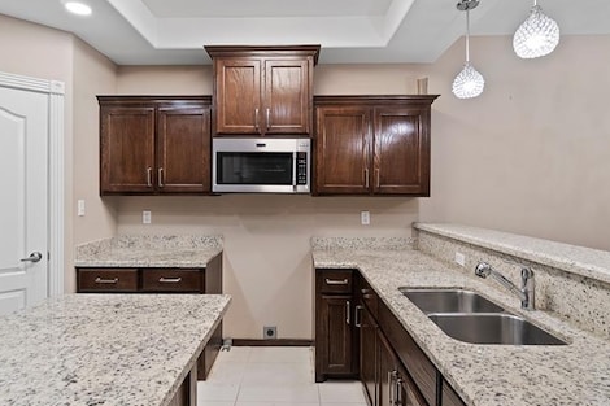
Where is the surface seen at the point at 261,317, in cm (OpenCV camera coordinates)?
(-41, 104, 330)

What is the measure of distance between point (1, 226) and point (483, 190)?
3716 mm

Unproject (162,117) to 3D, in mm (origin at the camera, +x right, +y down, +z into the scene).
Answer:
(-1185, -718, 2866)

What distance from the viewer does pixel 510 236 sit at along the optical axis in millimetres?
2294

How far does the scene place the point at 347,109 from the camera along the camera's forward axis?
9.41 ft

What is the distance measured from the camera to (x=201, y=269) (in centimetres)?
266

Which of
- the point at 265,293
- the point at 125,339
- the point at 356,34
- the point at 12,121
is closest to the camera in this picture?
the point at 125,339

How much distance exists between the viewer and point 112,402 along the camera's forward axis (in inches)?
30.5

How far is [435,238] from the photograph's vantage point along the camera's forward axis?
9.31 ft

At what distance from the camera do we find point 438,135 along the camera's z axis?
319cm

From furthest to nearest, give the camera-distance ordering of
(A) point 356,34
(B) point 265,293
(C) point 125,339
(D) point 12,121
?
(B) point 265,293 → (A) point 356,34 → (D) point 12,121 → (C) point 125,339

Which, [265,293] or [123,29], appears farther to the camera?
[265,293]

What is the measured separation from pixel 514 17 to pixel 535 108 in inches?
32.3

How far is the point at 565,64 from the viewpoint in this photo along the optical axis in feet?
10.2

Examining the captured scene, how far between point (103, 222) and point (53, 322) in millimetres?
1967

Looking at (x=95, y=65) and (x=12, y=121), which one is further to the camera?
(x=95, y=65)

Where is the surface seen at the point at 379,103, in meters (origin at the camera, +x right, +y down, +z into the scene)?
(0.60, -0.82, 2.86)

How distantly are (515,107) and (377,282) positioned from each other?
7.35 ft

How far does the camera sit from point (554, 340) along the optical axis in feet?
4.53

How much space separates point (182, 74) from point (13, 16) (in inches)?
49.7

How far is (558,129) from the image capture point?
3152 mm

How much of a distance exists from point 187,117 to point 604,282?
9.05ft
